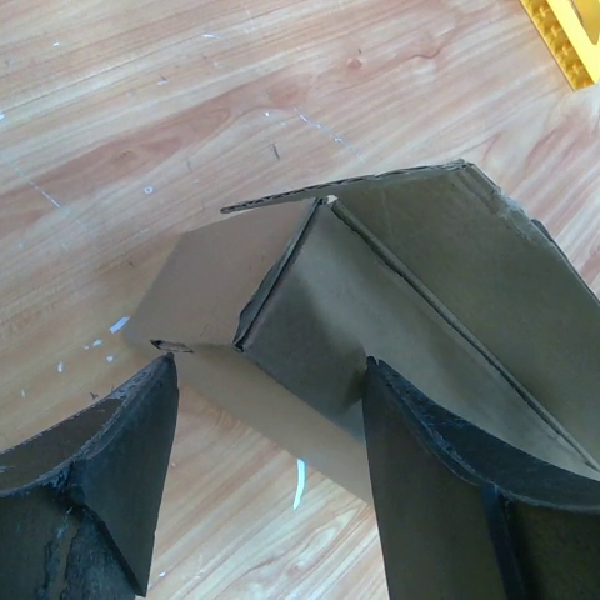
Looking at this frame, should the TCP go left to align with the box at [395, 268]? No.
